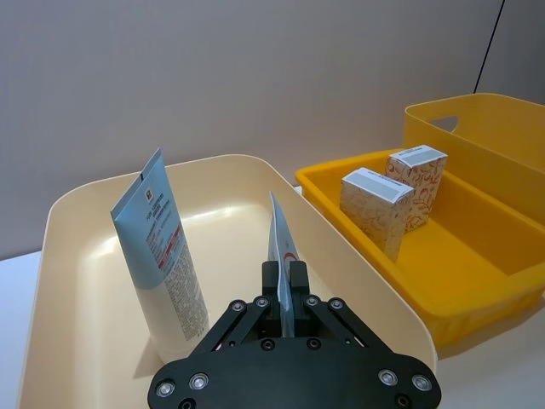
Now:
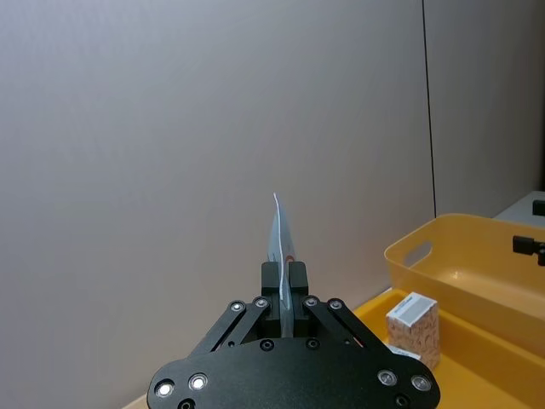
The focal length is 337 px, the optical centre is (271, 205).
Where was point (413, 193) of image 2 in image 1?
[458, 60]
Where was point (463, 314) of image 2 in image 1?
[470, 177]
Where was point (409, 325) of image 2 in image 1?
[410, 166]
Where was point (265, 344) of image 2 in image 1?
on the gripper
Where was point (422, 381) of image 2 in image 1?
on the gripper
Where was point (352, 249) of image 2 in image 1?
[371, 100]
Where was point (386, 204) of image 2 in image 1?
[424, 61]
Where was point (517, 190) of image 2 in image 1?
out of view
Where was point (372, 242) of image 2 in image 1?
[395, 101]
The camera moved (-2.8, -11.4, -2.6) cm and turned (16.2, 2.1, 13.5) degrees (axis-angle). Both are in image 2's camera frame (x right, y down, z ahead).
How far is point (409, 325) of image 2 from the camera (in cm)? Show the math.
In image 1: (410, 166)
Lens distortion: small
Corrected for the turn = (410, 166) rotated by (-16.2, -2.1, -13.5) degrees = (394, 231)
Disparity in y = 231 - 325 = -94 px
Pixels from centre = 231 - 205 = 26 px
Depth = (focal length × move down - pixels from centre × move ahead) / disparity = (337 × (-11.4) - 26 × (-2.6)) / (-94) = (-3841.8 - (-67.6)) / (-94) = -3774.2 / (-94) = 40.2 cm
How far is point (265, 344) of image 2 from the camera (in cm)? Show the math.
In image 1: it moves with the camera, so can't triangulate
Depth ≈ 12.1 cm
